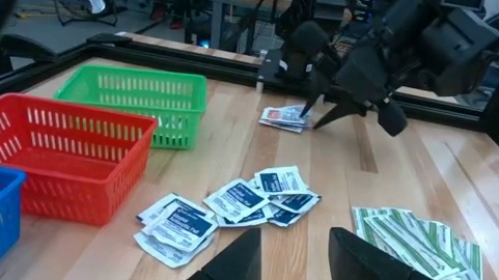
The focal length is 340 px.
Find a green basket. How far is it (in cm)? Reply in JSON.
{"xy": [162, 94], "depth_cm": 45.1}
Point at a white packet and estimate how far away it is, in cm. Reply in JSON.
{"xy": [238, 199], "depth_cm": 33.2}
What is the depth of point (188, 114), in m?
0.38
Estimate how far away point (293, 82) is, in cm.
59.0
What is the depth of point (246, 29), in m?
2.66
